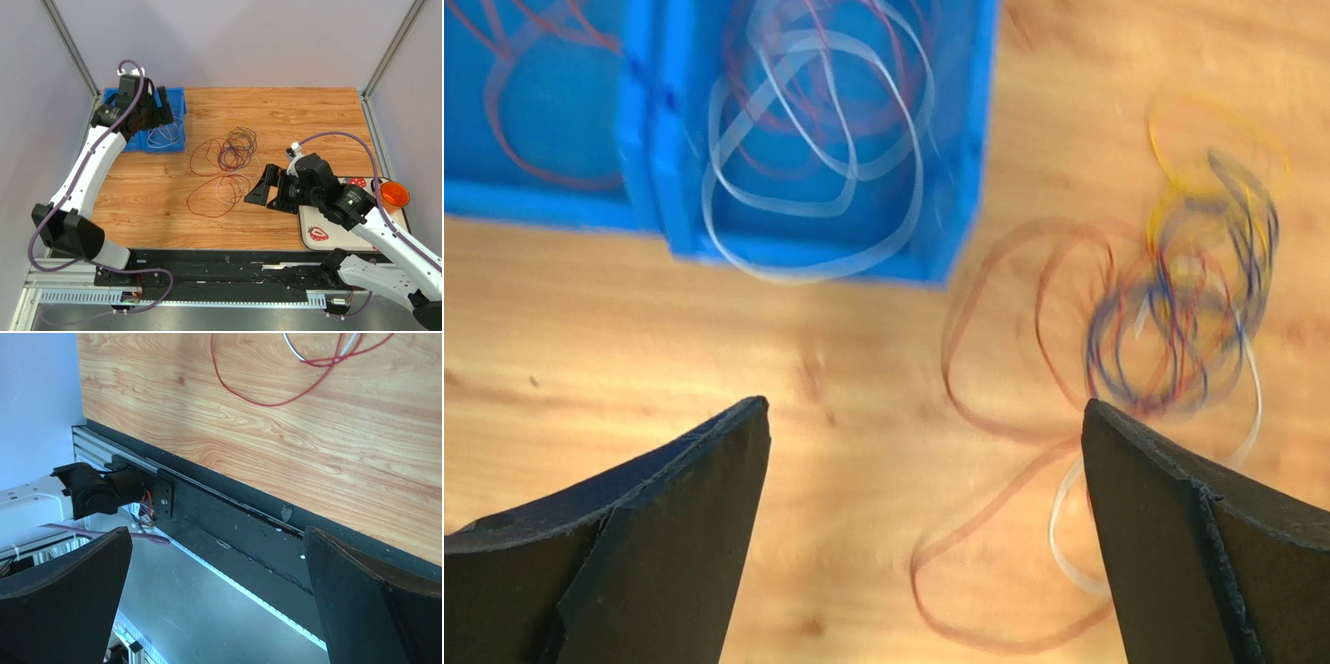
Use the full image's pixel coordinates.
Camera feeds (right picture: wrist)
### Operator check: the blue bin at (x=965, y=166) left or right of TCP?
Right

### Along the gripper's pointing direction, how far is the fingertip plane from the blue bin at (x=965, y=166)?
Around 6.7in

